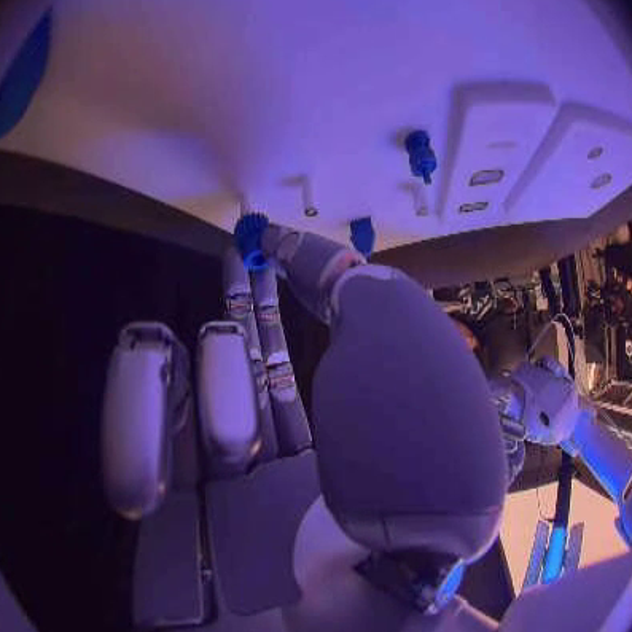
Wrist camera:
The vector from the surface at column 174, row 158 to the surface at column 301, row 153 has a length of 2.5 inches.
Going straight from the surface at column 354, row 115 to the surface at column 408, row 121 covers 1.1 inches.
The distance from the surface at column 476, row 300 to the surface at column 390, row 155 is 59.0 inches.
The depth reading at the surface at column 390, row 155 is 4.1 inches.
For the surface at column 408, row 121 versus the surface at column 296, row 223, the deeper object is the surface at column 296, row 223.
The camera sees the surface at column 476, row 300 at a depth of 46.9 inches.
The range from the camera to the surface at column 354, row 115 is 3.1 inches.
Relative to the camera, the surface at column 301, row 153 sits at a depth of 3.9 inches.
